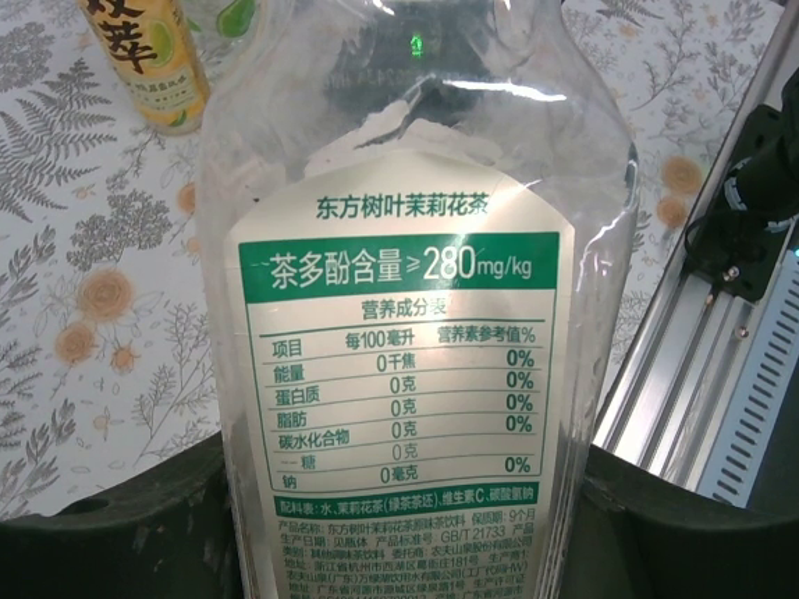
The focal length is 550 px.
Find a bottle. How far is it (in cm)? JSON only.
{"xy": [142, 34], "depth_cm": 35.7}
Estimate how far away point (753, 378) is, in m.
0.451
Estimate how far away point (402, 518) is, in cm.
7.8
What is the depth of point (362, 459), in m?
0.075
